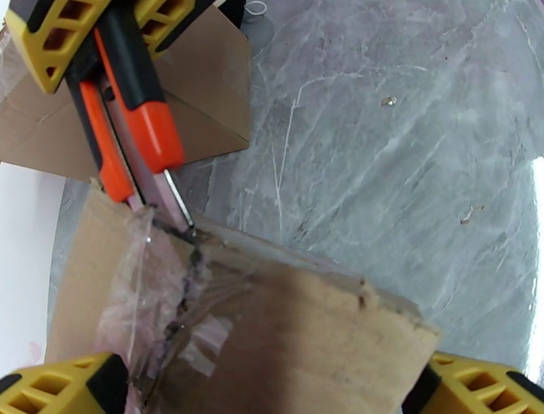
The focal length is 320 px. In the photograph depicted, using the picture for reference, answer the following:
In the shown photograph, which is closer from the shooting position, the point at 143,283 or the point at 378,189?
the point at 143,283

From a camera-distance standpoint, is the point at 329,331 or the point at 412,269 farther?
the point at 412,269

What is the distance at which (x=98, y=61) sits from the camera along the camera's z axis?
0.083 m

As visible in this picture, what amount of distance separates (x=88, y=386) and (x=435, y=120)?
0.264 m

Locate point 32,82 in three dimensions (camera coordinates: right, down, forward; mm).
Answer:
(-151, -80, 146)

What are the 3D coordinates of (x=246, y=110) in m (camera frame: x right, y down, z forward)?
(-0.023, -0.090, 0.291)

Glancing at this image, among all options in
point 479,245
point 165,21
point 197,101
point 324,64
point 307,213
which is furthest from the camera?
point 324,64

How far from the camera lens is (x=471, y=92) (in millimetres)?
210

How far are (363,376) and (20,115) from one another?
0.844ft

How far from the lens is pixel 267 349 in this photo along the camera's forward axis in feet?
0.246

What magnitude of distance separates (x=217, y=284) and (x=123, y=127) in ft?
0.187

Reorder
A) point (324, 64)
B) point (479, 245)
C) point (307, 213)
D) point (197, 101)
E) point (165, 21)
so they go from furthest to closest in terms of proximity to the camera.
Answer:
1. point (324, 64)
2. point (307, 213)
3. point (197, 101)
4. point (479, 245)
5. point (165, 21)

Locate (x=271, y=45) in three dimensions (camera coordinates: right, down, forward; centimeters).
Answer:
(0.0, -17.4, 31.6)

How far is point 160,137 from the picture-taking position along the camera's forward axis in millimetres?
84

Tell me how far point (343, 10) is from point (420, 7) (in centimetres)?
8.3

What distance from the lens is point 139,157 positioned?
0.092 m

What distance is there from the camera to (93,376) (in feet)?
0.224

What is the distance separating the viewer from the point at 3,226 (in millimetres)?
352

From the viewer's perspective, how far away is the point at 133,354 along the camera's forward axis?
8.4 cm

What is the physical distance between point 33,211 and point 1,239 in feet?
0.245

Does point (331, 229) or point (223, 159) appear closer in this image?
point (331, 229)

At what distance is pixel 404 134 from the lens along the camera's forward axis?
23.1 cm

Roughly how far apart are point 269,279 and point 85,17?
96 millimetres
